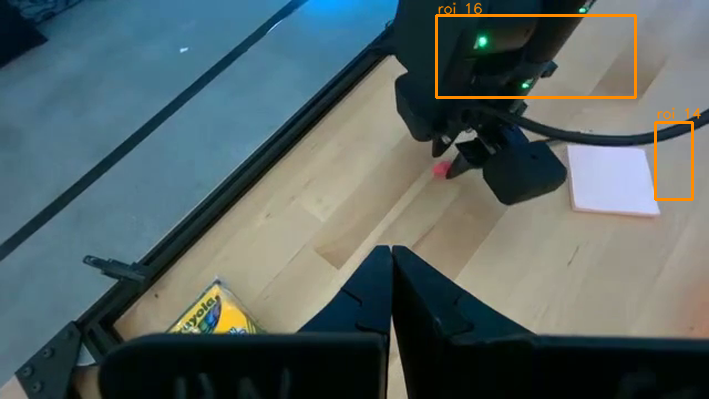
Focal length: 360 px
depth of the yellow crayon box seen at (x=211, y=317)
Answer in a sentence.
I'd estimate 0.325 m.
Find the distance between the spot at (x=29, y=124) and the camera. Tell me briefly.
Approximately 1.694 m.
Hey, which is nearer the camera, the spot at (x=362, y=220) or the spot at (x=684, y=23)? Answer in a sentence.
It looks like the spot at (x=362, y=220) is nearer.
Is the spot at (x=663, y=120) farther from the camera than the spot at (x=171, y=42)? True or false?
false
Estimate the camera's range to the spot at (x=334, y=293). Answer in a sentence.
The spot at (x=334, y=293) sits about 0.354 m away.
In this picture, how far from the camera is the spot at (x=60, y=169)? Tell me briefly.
1.540 m.
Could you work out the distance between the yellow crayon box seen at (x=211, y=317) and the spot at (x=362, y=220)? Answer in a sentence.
I'd say 0.174 m.
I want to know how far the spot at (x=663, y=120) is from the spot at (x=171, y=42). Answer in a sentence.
The distance is about 2.113 m.
